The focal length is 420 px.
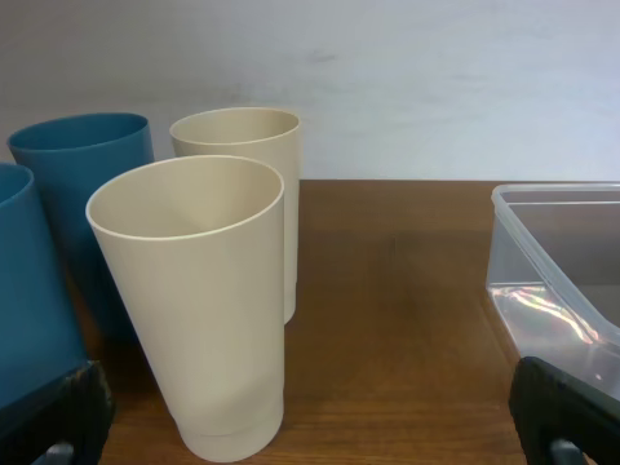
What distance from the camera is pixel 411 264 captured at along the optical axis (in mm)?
433

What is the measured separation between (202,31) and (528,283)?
48.8 cm

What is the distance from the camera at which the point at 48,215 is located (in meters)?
0.278

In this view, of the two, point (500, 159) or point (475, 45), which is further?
point (500, 159)

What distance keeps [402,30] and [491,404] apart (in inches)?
17.64

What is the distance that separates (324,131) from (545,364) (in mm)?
546

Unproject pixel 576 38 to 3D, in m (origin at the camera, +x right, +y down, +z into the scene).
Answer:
(0.336, -0.245, 0.519)

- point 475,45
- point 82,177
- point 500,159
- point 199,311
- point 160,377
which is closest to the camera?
point 199,311

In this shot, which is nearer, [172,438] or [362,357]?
[172,438]

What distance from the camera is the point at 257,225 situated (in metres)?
0.174

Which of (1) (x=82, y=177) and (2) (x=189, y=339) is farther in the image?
(1) (x=82, y=177)

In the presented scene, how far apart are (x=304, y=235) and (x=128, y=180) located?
0.288 m

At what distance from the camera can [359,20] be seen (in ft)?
1.727

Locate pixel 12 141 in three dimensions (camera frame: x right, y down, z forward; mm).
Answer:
(-189, -58, 266)

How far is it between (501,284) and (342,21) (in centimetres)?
37.6

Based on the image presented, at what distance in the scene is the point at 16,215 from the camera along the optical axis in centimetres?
19.6

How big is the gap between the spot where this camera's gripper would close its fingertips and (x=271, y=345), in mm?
127

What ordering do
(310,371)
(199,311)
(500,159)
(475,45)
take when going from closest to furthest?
(199,311)
(310,371)
(475,45)
(500,159)

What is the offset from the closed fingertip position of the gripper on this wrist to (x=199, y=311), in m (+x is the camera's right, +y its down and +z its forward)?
(-0.048, 0.000, 0.086)

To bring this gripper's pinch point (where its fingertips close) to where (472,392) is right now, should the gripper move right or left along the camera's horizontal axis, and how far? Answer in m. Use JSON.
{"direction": "right", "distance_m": 0.115}

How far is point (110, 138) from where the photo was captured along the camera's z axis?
0.316 metres

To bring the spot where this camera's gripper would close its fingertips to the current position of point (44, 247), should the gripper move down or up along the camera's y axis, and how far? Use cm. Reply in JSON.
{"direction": "up", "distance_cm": 2.6}

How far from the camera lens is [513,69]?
54.3cm

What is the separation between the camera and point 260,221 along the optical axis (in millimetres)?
174

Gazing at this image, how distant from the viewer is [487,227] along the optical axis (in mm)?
492

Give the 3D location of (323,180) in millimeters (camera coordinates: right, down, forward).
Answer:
(20, -78, 628)

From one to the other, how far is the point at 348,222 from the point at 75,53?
17.12 inches
